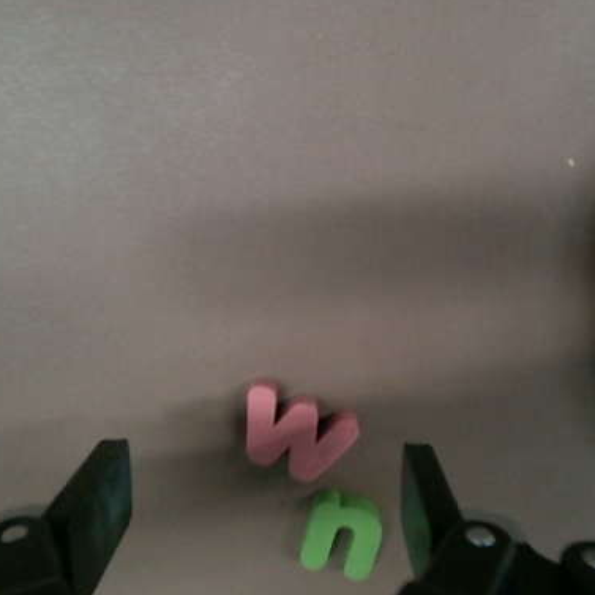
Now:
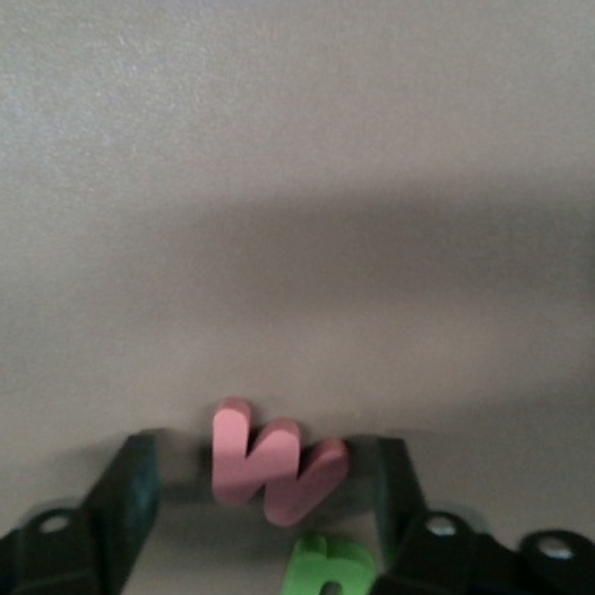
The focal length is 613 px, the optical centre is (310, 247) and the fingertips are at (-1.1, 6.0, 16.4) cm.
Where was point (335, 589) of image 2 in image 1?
[347, 534]
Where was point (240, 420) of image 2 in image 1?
[269, 396]
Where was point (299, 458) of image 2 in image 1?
[317, 426]
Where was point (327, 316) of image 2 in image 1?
[340, 310]
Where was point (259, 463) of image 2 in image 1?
[284, 430]
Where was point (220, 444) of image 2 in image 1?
[252, 415]
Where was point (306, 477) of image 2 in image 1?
[323, 442]
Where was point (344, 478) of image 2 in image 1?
[355, 443]
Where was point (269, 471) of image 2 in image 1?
[292, 437]
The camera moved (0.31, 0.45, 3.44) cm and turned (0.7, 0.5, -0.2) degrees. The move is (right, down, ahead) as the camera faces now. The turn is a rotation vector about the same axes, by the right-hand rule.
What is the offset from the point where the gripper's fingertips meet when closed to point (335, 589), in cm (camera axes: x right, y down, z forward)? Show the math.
Match in image 1: (347, 534)
Lens distortion: small
Corrected for the turn = (347, 534) rotated by (-0.7, -0.5, 0.2) degrees = (341, 543)
Parallax in y = 543 - 589 = -46 px
Pixels from centre = 543 - 247 = 296 px
Depth = (focal length * move down - pixels from centre * move ahead) / parallax = (613 * 0.45 - 296 * 3.44) / (-46) = (275.85 - 1018.24) / (-46) = -742.39 / (-46) = 16.1 cm
Right of the camera = (x - centre x) * depth / focal length = (335 - 310) * 16.1 / 613 = 0.7 cm
Down from the camera = (y - centre y) * depth / focal length = (589 - 247) * 16.1 / 613 = 9.0 cm
From the fingertips = (right, down, depth) - fingertips = (0.7, 9.0, 16.1) - (-1.1, 6.0, 16.4) = (1.8, 3.0, -0.3) cm
Is that point where the fingertips would close? no
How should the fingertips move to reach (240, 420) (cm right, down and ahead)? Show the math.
Match in image 1: (269, 396)
Lens distortion: small
Corrected for the turn = (269, 396) rotated by (-0.7, -0.5, 0.2) degrees = (263, 404)
Parallax in x = 263 - 240 = 23 px
Pixels from centre = 263 - 310 = -47 px
Depth = (focal length * move right - pixels from centre * move ahead) / parallax = (613 * 0.31 - (-47) * 3.44) / 23 = (190.03 - (-161.68)) / 23 = 351.71 / 23 = 15.3 cm
Right of the camera = (x - centre x) * depth / focal length = (240 - 310) * 15.3 / 613 = -1.7 cm
Down from the camera = (y - centre y) * depth / focal length = (420 - 247) * 15.3 / 613 = 4.3 cm
From the fingertips = (right, down, depth) - fingertips = (-1.7, 4.3, 15.3) - (-1.1, 6.0, 16.4) = (-0.6, -1.7, -1.1) cm
Is that point where the fingertips would close? maybe
